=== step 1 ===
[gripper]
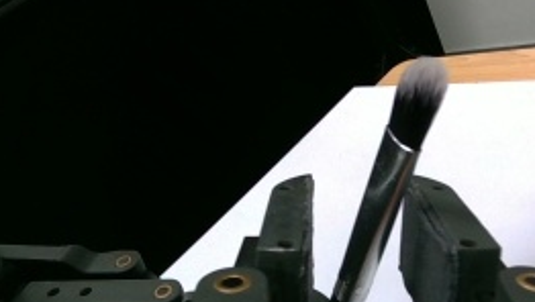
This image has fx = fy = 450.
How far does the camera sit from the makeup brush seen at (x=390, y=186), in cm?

7.8

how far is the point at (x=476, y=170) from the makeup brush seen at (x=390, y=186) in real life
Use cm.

32.1

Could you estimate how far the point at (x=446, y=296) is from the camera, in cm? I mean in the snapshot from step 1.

7.1

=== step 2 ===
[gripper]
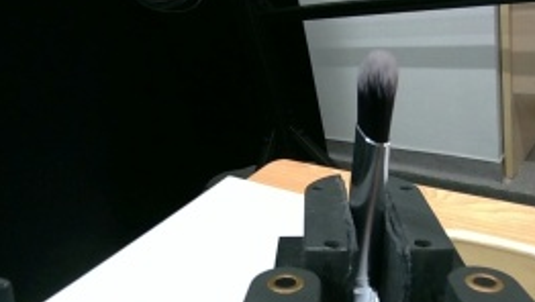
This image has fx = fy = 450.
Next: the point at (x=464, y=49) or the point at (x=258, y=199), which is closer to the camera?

point at (x=258, y=199)

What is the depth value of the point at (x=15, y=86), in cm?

124.7

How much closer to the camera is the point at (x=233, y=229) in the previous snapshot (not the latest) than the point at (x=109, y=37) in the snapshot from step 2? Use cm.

90.0

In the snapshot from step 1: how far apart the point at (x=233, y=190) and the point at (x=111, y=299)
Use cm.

138.2

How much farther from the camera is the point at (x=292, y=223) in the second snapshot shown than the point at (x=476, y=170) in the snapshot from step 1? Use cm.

16.8

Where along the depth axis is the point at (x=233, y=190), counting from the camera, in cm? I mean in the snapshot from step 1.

150.4

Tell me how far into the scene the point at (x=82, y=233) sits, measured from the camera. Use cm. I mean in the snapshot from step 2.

141.3

